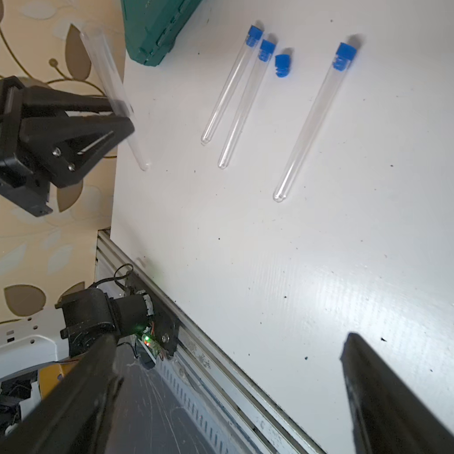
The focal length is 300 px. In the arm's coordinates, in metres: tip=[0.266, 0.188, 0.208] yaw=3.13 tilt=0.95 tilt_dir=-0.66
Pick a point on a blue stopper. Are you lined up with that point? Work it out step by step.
Blue stopper: pixel (282, 59)
Spot straight below the gripper: (419, 264)
Gap right in the image ≈ -0.122 m
Gap up in the image ≈ 0.191 m
Image right, in the arm's axes = (cos(yaw), sin(yaw)) = (cos(3.13), sin(3.13)) = (-1.000, 0.012)
Image up, in the arm's axes = (-sin(yaw), cos(yaw)) = (-0.012, -1.000)
Move = gap right × image right + gap up × image up = -0.122 × (-1.000, 0.012) + 0.191 × (-0.012, -1.000) = (0.120, -0.192) m
Goal = tip + move = (0.266, 0.188) + (0.120, -0.192) = (0.386, -0.004) m
Distance to move = √(0.120² + (-0.192)²) = 0.226 m
Lined up (within 0.02 m)? 0.226 ≥ 0.02, so no
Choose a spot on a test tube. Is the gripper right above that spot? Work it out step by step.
Test tube: pixel (346, 52)
Spot straight below the gripper: (419, 264)
Gap right in the image ≈ -0.050 m
Gap up in the image ≈ 0.172 m
Image right, in the arm's axes = (cos(yaw), sin(yaw)) = (cos(3.13), sin(3.13)) = (-1.000, 0.012)
Image up, in the arm's axes = (-sin(yaw), cos(yaw)) = (-0.012, -1.000)
Move = gap right × image right + gap up × image up = -0.050 × (-1.000, 0.012) + 0.172 × (-0.012, -1.000) = (0.048, -0.173) m
Goal = tip + move = (0.266, 0.188) + (0.048, -0.173) = (0.314, 0.015) m
Distance to move = √(0.048² + (-0.173)²) = 0.180 m
Lined up (within 0.02 m)? 0.180 ≥ 0.02, so no
